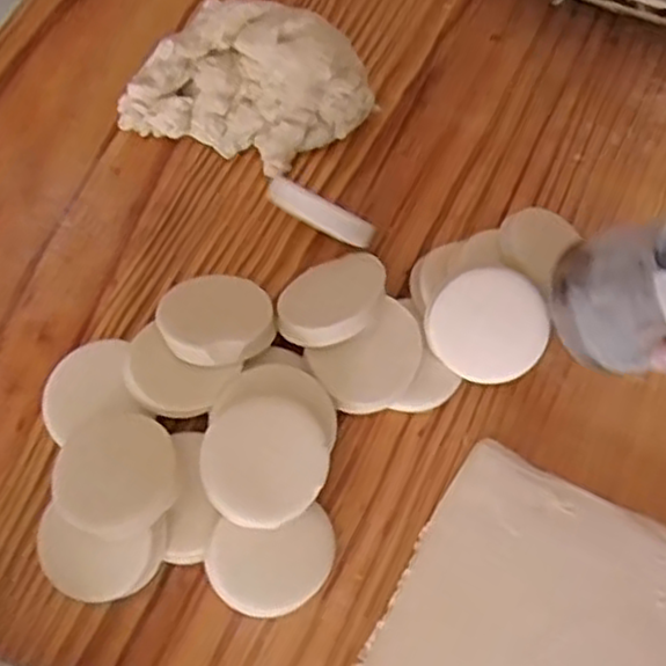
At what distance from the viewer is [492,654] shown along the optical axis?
0.490 m

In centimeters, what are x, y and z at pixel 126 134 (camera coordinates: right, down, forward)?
(-14.7, -14.1, 60.1)

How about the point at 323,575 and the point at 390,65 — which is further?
the point at 390,65

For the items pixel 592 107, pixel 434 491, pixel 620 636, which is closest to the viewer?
pixel 620 636

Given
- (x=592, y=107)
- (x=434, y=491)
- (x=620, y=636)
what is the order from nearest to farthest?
(x=620, y=636)
(x=434, y=491)
(x=592, y=107)

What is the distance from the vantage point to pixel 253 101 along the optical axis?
1.947 feet

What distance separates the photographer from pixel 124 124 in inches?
23.55

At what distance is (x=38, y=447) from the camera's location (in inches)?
21.24

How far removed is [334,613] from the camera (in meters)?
0.506

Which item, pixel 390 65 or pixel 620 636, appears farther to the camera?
pixel 390 65

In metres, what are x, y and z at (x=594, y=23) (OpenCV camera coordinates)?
(0.200, -0.236, 0.632)

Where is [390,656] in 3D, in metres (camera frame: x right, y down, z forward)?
(0.033, 0.185, 0.489)

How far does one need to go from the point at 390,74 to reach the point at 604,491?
33.3 centimetres

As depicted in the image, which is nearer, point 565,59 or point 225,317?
point 225,317

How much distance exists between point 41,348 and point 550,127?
0.391 metres

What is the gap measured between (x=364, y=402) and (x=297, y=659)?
0.155 metres

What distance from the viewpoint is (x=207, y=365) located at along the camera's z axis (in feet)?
1.695

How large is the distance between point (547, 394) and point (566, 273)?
0.117 meters

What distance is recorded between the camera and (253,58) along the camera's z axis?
577 mm

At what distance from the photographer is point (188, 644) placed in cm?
50.6

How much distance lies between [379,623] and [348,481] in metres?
0.086

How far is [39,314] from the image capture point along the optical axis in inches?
22.27

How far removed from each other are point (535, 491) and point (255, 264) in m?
0.234
